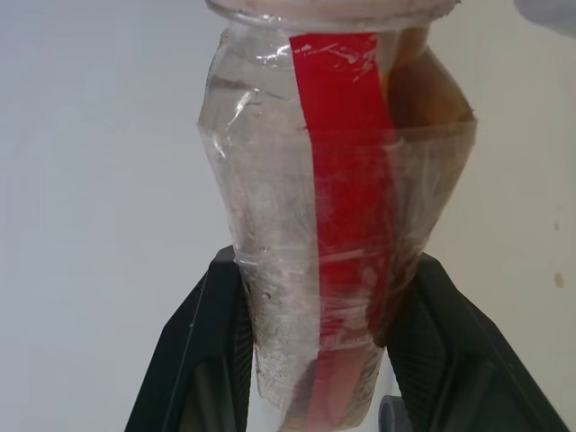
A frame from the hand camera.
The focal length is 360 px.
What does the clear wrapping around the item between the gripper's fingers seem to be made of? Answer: It seems to be made of thin, shiny, transparent plastic.
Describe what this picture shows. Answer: A close-up view shows a clear, shiny package with a red stripe between two dark gripper fingers, against a pale background.
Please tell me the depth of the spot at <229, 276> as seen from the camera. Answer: 7.2 centimetres.
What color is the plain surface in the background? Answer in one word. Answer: White
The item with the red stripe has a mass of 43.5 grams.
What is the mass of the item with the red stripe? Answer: The item with the red stripe has a mass of 43.5 grams.
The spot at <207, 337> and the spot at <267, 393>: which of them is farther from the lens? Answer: The spot at <267, 393>.
